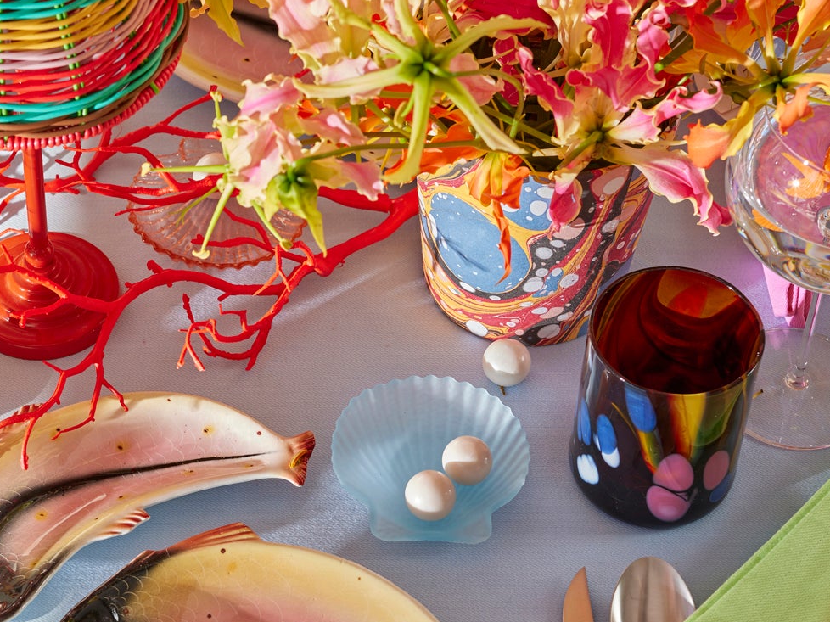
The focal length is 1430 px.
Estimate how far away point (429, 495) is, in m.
0.809
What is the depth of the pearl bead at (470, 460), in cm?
83.0
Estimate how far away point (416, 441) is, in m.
0.854
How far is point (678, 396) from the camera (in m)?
0.802
